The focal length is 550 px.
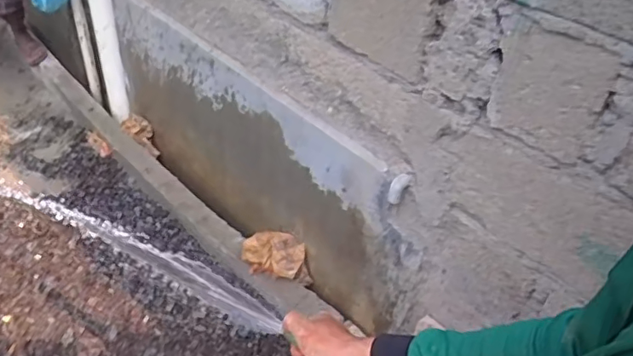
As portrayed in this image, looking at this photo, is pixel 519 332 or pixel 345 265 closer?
pixel 519 332

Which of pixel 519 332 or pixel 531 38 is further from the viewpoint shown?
pixel 531 38

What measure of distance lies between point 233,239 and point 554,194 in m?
1.030

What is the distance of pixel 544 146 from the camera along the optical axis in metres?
0.924

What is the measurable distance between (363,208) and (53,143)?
1557 millimetres

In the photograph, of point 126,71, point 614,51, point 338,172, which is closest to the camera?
point 614,51

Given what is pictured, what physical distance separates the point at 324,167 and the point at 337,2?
0.403 meters

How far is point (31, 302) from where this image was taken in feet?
5.164

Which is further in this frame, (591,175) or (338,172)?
(338,172)

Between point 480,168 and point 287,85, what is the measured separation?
561 millimetres

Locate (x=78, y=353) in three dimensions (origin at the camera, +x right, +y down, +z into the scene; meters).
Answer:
(-0.645, 0.474, 1.441)

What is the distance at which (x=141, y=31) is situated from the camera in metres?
1.909

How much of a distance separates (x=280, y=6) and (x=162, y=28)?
2.100 feet

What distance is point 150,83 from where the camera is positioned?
6.680 feet

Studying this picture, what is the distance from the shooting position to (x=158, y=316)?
154.0 centimetres

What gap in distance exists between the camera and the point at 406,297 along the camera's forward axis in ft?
4.357

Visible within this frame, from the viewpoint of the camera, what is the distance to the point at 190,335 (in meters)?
1.489

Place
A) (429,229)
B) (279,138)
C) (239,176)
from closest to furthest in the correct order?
(429,229)
(279,138)
(239,176)

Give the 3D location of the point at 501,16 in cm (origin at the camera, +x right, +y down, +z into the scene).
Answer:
(29.5, -26.0, 89.5)

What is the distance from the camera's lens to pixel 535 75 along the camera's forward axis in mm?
885

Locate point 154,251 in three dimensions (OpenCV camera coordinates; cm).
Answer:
(-24.8, 11.2, 81.5)

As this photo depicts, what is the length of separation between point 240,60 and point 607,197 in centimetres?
97.9

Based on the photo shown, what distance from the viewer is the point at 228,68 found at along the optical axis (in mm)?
1540
